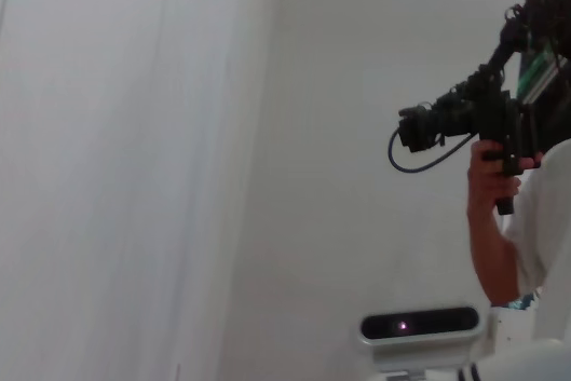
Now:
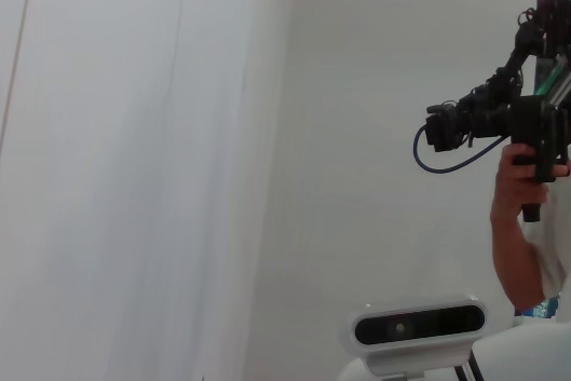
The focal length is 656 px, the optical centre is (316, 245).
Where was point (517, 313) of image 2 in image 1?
[493, 305]
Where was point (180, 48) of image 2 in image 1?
[158, 36]
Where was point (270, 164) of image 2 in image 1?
[246, 155]
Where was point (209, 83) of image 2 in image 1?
[187, 73]
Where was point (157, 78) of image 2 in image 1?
[134, 67]
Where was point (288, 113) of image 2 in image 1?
[266, 104]
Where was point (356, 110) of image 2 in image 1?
[334, 103]
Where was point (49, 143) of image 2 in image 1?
[22, 134]
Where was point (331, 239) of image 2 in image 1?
[307, 231]
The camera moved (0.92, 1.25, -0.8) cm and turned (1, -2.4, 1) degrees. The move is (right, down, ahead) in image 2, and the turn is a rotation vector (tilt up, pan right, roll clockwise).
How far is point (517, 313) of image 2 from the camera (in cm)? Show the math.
In image 1: (493, 305)
Lens distortion: small
Without the rotation = (493, 305) rotated by (-1, 2.4, -1) degrees = (524, 314)
Parallax in x = 524 - 517 = 7 px, too small to triangulate
Depth by eye ≈ 176.5 cm
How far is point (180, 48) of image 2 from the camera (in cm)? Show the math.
In image 1: (158, 36)
Lens distortion: small
Without the rotation = (158, 36) rotated by (-1, 2.4, -1) degrees = (184, 53)
Parallax in y = 53 - 48 = 5 px, too small to triangulate
Depth by eye ≈ 103.4 cm
